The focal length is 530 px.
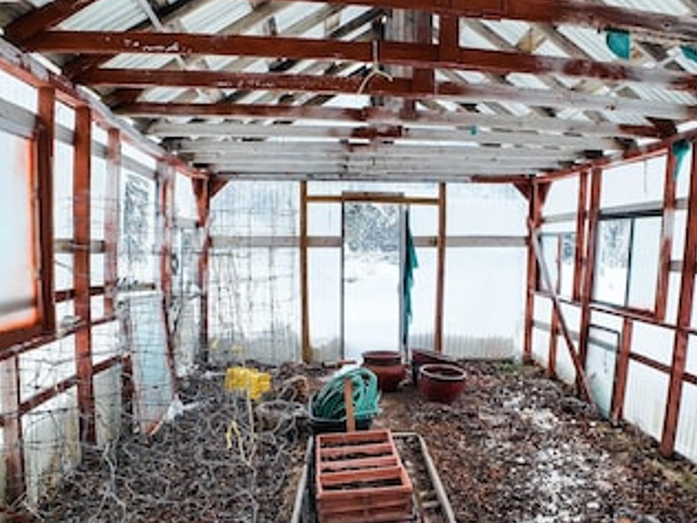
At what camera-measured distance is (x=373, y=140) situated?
6451mm

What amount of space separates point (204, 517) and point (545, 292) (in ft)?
23.4

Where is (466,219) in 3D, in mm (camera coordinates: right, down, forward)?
(2342, -748, 9972)

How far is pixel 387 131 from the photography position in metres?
6.36

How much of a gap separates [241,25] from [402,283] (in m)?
6.04

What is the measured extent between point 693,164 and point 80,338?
22.1 feet

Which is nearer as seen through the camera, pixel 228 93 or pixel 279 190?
pixel 228 93

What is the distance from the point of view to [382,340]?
1006cm

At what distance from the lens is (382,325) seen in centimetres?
1004

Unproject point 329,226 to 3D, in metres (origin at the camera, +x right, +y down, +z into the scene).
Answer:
(-0.23, -0.59, 9.92)

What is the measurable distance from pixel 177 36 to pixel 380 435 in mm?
3960

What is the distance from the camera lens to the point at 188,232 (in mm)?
9046

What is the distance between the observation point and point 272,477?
5377 mm

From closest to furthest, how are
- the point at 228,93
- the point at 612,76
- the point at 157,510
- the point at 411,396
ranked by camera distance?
the point at 612,76 < the point at 157,510 < the point at 228,93 < the point at 411,396

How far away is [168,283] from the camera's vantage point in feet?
25.9

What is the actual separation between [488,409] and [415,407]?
1.07 metres

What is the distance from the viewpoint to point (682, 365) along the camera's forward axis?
18.5ft

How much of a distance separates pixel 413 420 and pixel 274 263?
13.7 ft

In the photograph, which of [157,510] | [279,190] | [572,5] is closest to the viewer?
[572,5]

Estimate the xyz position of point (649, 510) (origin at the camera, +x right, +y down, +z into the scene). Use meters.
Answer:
(2.87, 2.37, 4.52)

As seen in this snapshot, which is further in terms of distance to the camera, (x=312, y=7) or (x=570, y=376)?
(x=570, y=376)

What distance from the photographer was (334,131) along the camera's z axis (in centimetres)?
619

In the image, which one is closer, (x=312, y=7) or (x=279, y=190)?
(x=312, y=7)
